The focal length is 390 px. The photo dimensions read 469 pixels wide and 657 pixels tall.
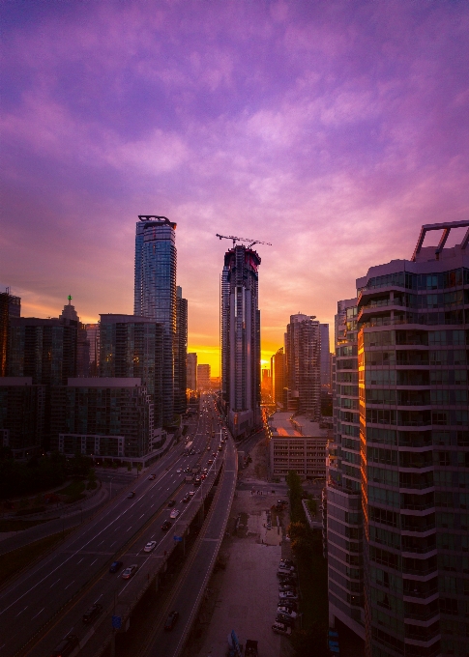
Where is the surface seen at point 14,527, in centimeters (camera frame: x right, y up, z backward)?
(-4441, -4020, -7875)

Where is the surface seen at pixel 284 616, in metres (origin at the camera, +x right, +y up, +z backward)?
(6.81, -39.12, -52.75)

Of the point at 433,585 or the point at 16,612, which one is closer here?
the point at 433,585

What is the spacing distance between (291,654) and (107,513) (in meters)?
46.1

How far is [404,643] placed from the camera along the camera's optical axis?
3103cm

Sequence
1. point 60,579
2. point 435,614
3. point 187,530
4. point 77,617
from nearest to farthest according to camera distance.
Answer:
point 435,614 → point 77,617 → point 60,579 → point 187,530

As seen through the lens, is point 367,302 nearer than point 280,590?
Yes

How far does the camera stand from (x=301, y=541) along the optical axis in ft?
220

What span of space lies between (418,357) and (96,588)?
49.3 meters

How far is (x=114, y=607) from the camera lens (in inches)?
1799

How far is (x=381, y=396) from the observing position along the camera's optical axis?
33.4 meters

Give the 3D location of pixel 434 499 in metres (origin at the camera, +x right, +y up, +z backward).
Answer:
(16.38, -13.96, -31.84)

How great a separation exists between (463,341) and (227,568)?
58.7 m

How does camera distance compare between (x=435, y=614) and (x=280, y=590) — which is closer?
(x=435, y=614)

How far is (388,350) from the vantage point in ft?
109

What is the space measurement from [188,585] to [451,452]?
43.8m

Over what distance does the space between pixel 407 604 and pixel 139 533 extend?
5002 centimetres

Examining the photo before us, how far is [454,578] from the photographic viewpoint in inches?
1230

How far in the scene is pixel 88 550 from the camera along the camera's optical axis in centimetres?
6253

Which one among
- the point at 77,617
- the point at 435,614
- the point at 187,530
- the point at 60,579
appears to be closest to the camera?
the point at 435,614

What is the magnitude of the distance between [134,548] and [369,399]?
49.5 meters

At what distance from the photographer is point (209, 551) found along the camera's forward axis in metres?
66.1

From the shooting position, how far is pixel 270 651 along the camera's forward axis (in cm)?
4722
